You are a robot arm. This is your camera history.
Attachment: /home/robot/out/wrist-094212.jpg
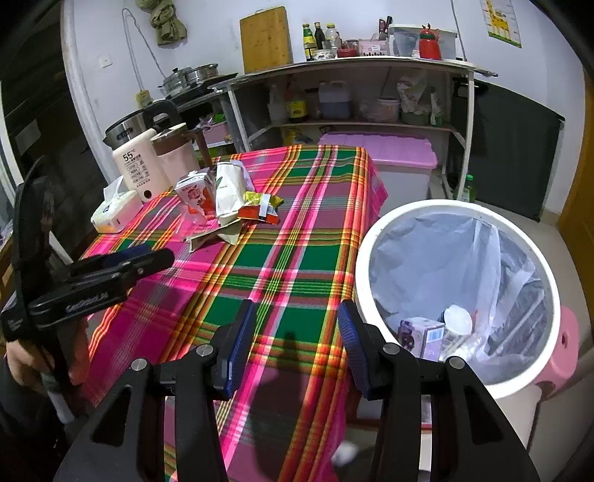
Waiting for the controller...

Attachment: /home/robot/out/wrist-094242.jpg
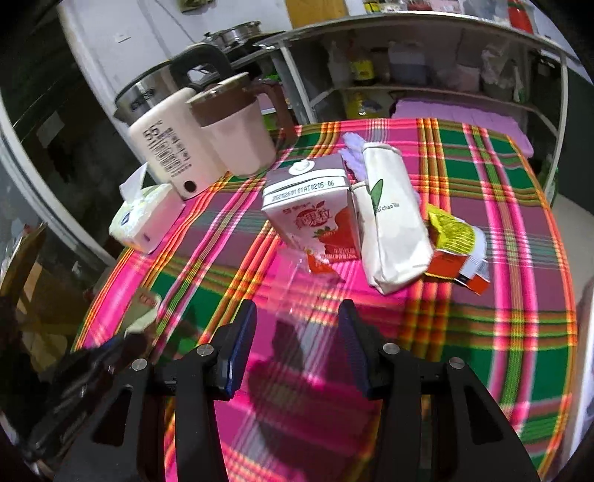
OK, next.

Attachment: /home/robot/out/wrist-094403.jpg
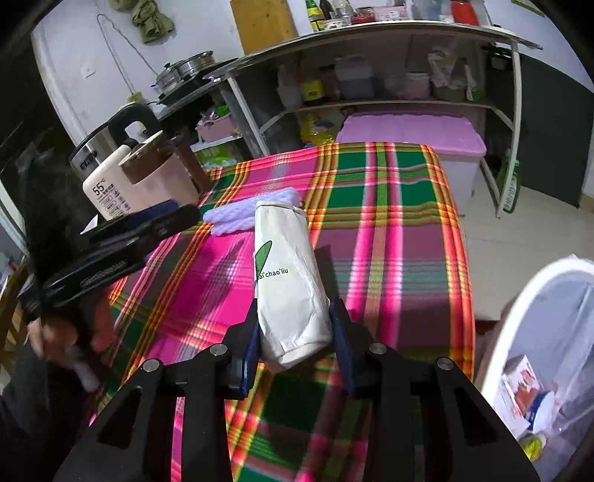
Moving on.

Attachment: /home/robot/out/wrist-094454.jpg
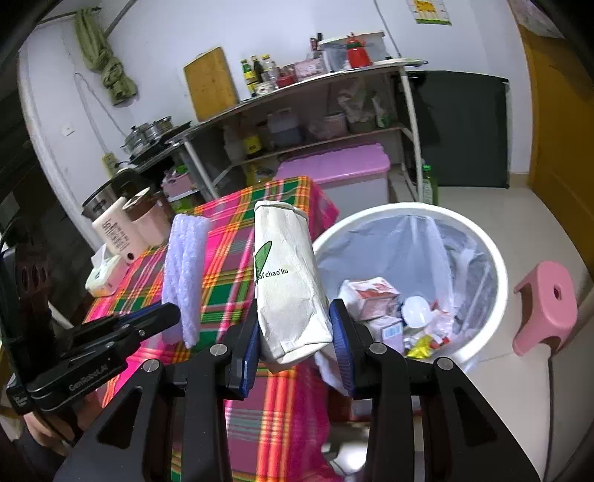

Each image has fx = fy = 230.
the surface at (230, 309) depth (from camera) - 27.1 cm
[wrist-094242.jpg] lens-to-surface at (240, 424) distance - 11.4 cm
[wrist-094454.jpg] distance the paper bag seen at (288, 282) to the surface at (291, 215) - 4.0 cm
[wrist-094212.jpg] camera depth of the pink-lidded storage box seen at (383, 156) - 78.1 cm
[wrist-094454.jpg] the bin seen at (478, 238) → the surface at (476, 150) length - 113.3 cm
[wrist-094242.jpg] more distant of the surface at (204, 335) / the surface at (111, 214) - The surface at (111, 214)
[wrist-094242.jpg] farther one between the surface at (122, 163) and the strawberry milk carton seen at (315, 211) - The surface at (122, 163)
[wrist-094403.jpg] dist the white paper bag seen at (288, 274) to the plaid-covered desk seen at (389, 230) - 11.5 cm
